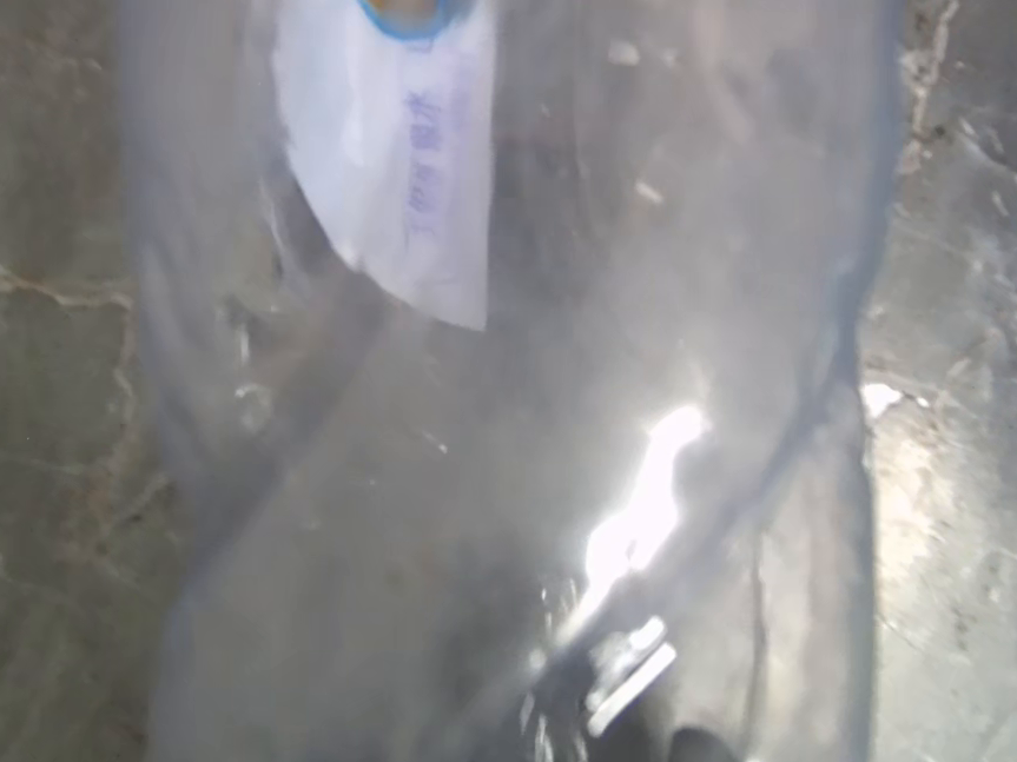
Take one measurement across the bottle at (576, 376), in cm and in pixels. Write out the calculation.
True span: about 8.5 cm
Edge pixels: (153, 376), (854, 376)
Apparent span = 854 - 153 = 701 px
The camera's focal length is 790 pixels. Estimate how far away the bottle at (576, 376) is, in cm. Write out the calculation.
Distance from the camera = focal length * true span / apparent span = 790 * 8.5 / 701 = 9.6 cm
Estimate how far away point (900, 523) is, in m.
0.102
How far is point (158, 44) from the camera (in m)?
0.089
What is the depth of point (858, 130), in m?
0.098
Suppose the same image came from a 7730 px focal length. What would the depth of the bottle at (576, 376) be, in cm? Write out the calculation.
Distance from the camera = focal length * true span / apparent span = 7730 * 8.5 / 701 = 93.7 cm
